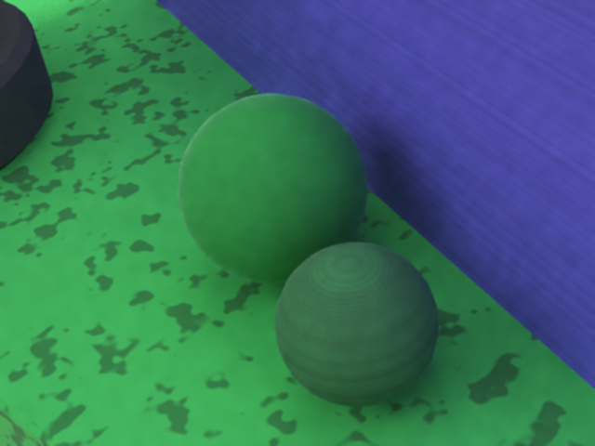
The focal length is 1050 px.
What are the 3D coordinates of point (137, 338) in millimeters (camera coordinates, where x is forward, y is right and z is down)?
(315, -48, 35)

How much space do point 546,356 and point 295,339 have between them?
0.239 ft

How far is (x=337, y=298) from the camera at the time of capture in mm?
257

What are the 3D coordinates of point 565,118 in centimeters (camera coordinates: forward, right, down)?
(23.6, 6.0, -2.3)

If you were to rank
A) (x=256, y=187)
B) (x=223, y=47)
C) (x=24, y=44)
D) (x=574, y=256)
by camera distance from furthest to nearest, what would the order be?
(x=223, y=47) → (x=24, y=44) → (x=256, y=187) → (x=574, y=256)

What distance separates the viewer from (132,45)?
463mm

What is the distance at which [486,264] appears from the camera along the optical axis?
0.30 meters

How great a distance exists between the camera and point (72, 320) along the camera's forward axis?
0.33 meters

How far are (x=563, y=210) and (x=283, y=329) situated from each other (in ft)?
0.25

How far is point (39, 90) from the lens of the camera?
1.351 ft

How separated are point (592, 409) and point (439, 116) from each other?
8.8 centimetres

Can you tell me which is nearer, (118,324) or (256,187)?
(256,187)

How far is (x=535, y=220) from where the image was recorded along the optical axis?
0.876 ft

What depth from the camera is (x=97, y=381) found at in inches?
11.96

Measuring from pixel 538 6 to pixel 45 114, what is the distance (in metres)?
0.24

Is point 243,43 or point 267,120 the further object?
point 243,43

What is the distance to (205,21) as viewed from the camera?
0.44 meters

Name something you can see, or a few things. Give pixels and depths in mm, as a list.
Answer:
- ball [356,324]: 255 mm
